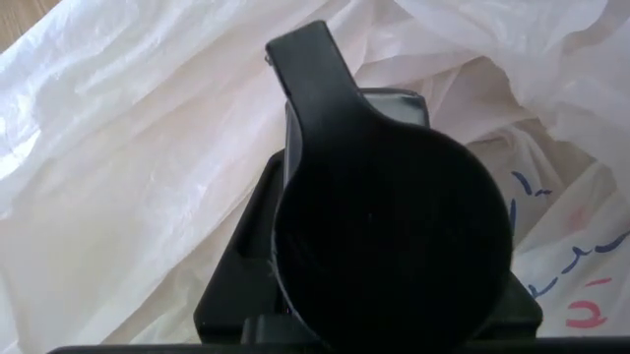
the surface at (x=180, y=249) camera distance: 6.4 inches
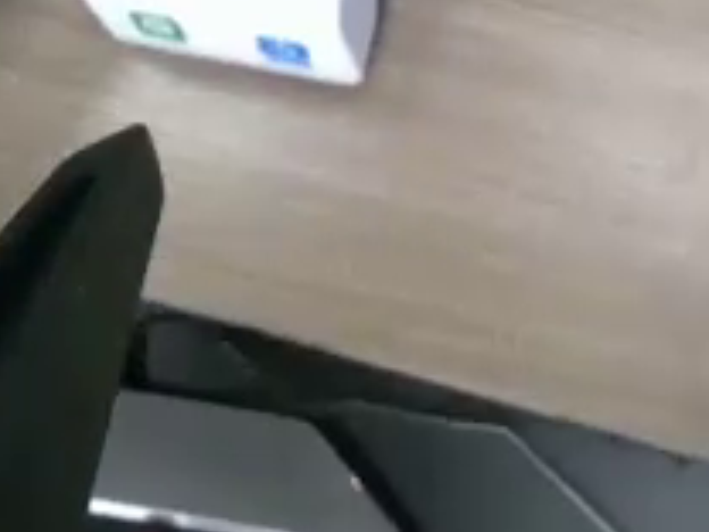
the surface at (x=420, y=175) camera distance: 15.5 inches
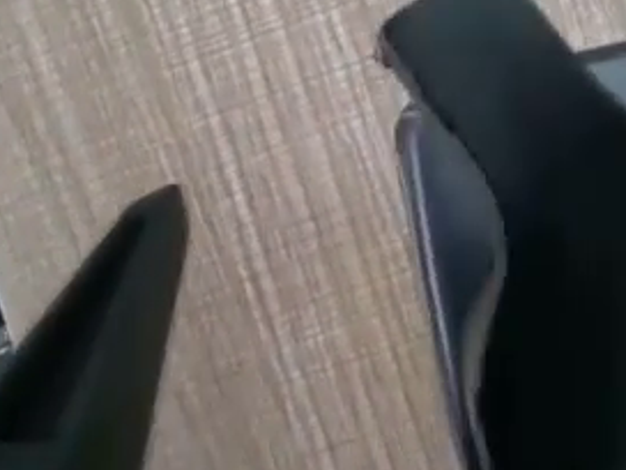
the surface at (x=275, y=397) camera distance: 7.4 inches
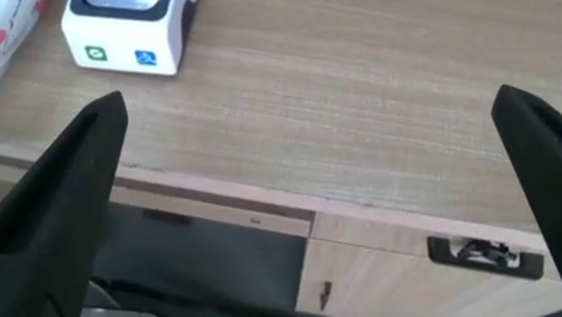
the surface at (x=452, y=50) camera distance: 18.1 inches
